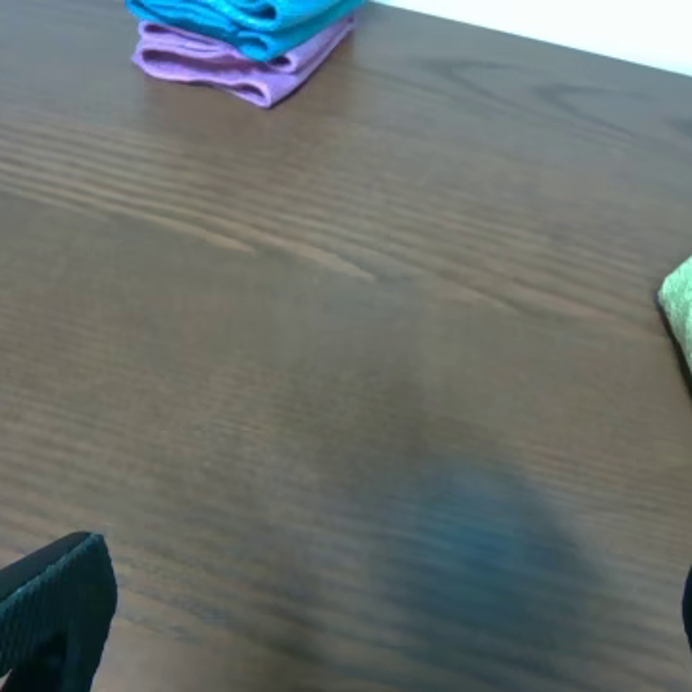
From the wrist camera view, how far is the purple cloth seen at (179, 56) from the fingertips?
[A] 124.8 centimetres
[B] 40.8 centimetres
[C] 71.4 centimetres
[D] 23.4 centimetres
[B]
